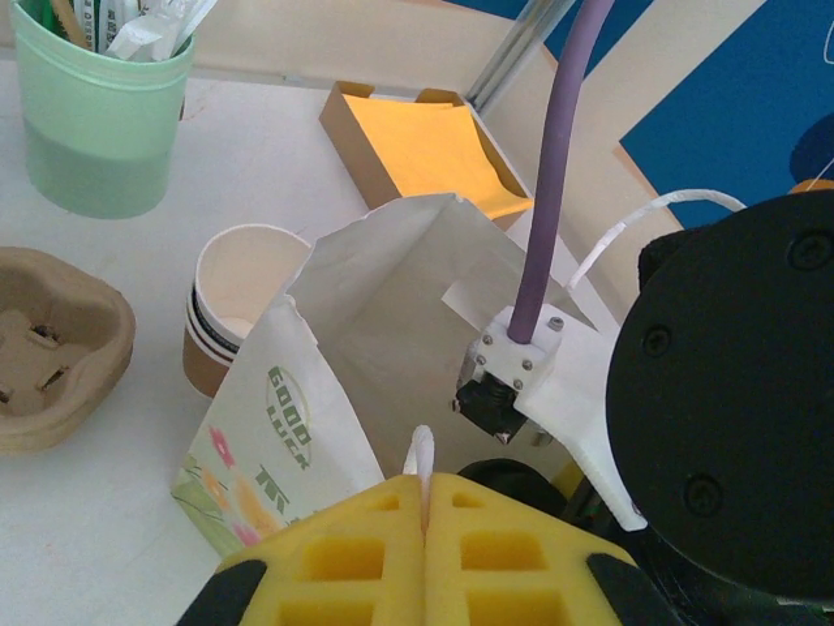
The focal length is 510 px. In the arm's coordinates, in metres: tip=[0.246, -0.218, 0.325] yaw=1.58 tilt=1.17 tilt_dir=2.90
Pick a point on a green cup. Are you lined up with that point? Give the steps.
Green cup: at (99, 114)
Where the gripper would land if it went straight down: below the picture
Error right in the picture ≈ -0.142 m
Error up in the picture ≈ 0.288 m
Picture right, in the arm's axes = (cos(yaw), sin(yaw)) = (cos(1.58), sin(1.58)) = (-0.009, 1.000)
Picture up, in the arm's axes = (-sin(yaw), cos(yaw)) = (-1.000, -0.009)
Move = error right · picture right + error up · picture up = -0.142 · (-0.009, 1.000) + 0.288 · (-1.000, -0.009) = (-0.287, -0.145) m
Goal = tip + move = (0.246, -0.218) + (-0.287, -0.145) = (-0.041, -0.363) m
Distance to move = √((-0.287)² + (-0.145)²) = 0.322 m
Lined up (within 0.02 m)? 0.322 ≥ 0.02, so no
